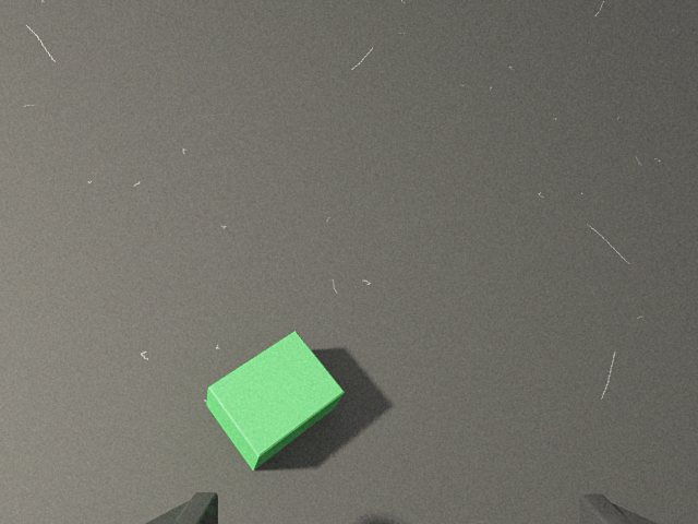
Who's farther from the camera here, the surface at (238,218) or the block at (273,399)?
The surface at (238,218)
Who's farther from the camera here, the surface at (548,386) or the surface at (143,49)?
The surface at (143,49)
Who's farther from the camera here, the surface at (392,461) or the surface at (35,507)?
The surface at (392,461)
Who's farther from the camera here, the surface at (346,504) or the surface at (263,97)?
The surface at (263,97)
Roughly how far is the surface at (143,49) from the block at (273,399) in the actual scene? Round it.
Approximately 0.22m
